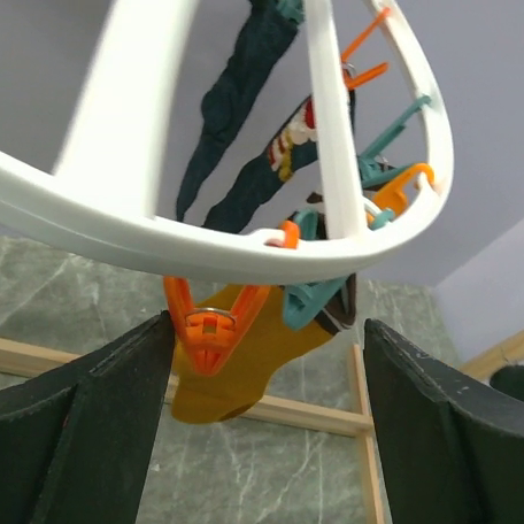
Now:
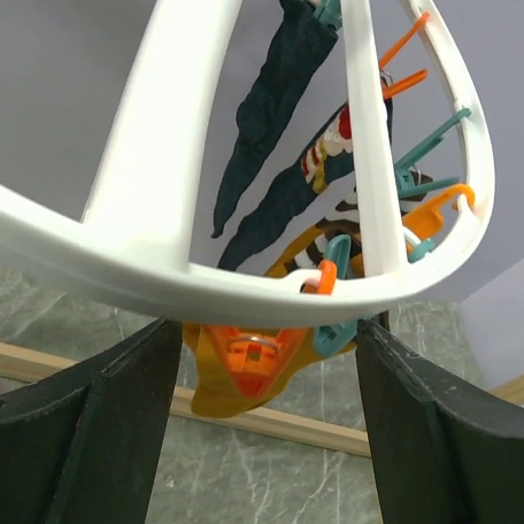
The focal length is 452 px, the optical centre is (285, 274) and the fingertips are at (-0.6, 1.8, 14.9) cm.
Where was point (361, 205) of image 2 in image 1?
[324, 180]
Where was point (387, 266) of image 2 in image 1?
[349, 230]
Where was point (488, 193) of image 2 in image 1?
[447, 171]
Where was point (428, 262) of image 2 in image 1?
[388, 229]
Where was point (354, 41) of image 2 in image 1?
[315, 25]
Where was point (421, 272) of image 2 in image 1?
[381, 238]
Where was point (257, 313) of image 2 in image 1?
[221, 264]
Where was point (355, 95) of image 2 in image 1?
[317, 81]
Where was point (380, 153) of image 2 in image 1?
[340, 130]
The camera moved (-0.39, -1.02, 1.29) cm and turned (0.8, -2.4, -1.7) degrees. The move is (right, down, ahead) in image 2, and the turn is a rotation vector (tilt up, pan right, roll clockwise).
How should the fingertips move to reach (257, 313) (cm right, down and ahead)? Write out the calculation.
In image 1: (221, 264)
Lens distortion: small
Without the rotation = (221, 264) rotated by (-0.8, 2.4, 1.7) degrees = (240, 269)
Disparity in y = 269 - 313 = -44 px
Pixels from centre = 269 - 274 = -5 px
Depth = (focal length * move down - pixels from centre * move ahead) / disparity = (452 * (-1.02) - (-5) * 1.29) / (-44) = (-461.04 - (-6.45)) / (-44) = -454.59 / (-44) = 10.3 cm
Right of the camera = (x - centre x) * depth / focal length = (257 - 285) * 10.3 / 452 = -0.6 cm
Down from the camera = (y - centre y) * depth / focal length = (313 - 274) * 10.3 / 452 = 0.9 cm
From the fingertips = (right, down, depth) - fingertips = (-0.6, 0.9, 10.3) - (-0.6, 1.8, 14.9) = (0.0, -0.9, -4.6) cm
If I closed now, would that point be between the fingertips? no
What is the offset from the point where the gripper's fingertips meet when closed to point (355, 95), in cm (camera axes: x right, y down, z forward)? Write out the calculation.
In image 1: (317, 81)
Lens distortion: small
Without the rotation = (317, 81) rotated by (-0.8, 2.4, 1.7) degrees = (341, 89)
Disparity in x = 341 - 355 = -14 px
Pixels from centre = 341 - 285 = 56 px
Depth = (focal length * move right - pixels from centre * move ahead) / disparity = (452 * (-0.39) - 56 * 1.29) / (-14) = (-176.28 - 72.24) / (-14) = -248.52 / (-14) = 17.8 cm
Right of the camera = (x - centre x) * depth / focal length = (355 - 285) * 17.8 / 452 = 2.8 cm
Down from the camera = (y - centre y) * depth / focal length = (95 - 274) * 17.8 / 452 = -7.0 cm
From the fingertips = (right, down, depth) - fingertips = (2.8, -7.0, 17.8) - (-0.6, 1.8, 14.9) = (3.4, -8.8, 2.9) cm
If I closed now, would that point be between the fingertips? no
